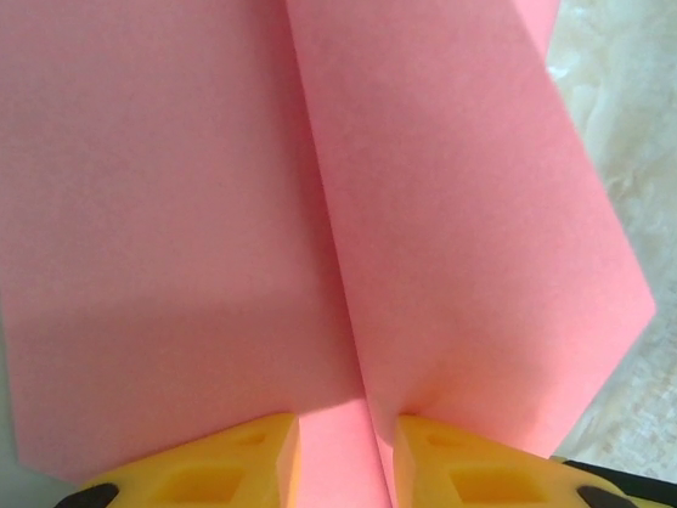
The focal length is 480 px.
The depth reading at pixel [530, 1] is 9.1 centimetres.
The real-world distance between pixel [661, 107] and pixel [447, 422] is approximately 12.1 centimetres.
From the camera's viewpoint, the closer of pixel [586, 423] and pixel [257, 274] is pixel [257, 274].
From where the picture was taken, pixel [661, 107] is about 14.3 centimetres away.
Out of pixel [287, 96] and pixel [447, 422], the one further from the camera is pixel [447, 422].
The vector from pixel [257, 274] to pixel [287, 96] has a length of 2.7 centimetres.
